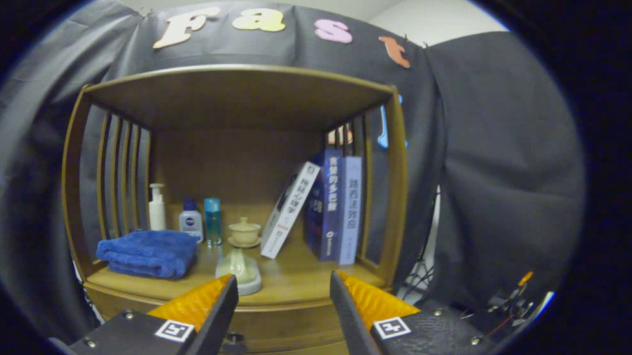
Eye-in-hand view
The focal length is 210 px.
Prompt: Can you see the drawer? True or false?
Response: True

Prompt: Need the farther of the spot at pixel column 365, row 275 and the folded blue towel from the camera. Reply in plain English. Don't guess: give can't see it if it isn't shown.
Response: I think the spot at pixel column 365, row 275.

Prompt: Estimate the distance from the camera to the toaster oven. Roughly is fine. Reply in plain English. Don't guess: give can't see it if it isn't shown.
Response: can't see it

Prompt: white pump bottle visible? True or false?
Response: True

